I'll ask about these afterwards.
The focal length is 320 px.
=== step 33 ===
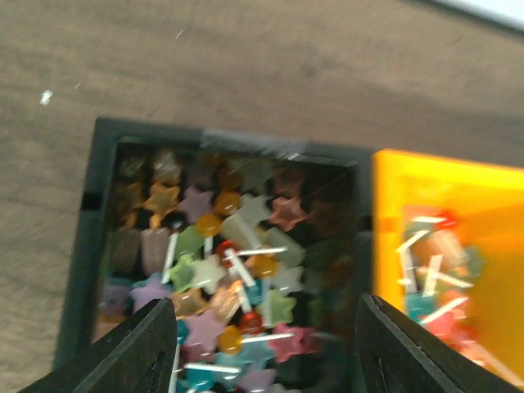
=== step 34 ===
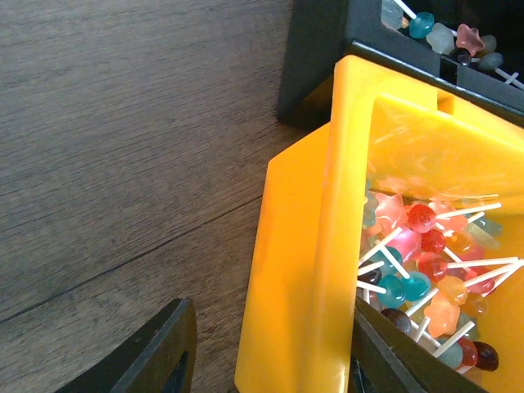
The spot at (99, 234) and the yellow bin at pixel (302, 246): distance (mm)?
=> Just about 82 mm.
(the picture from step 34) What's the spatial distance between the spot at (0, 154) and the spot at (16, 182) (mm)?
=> I get 12 mm.
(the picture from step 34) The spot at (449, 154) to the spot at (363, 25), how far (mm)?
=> Estimated: 57 mm.
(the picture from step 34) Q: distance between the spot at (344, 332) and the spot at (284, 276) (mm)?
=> Around 40 mm, point to point.
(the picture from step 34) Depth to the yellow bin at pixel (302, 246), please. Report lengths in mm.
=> 101 mm, roughly.
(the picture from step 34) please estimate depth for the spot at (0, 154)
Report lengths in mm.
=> 119 mm from the camera.
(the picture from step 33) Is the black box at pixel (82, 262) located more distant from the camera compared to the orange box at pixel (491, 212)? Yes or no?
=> no
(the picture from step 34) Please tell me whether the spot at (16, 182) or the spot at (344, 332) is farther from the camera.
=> The spot at (16, 182) lies farther out.
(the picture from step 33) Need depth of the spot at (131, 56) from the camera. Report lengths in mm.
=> Estimated at 214 mm.
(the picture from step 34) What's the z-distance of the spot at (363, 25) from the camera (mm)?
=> It's about 85 mm away.
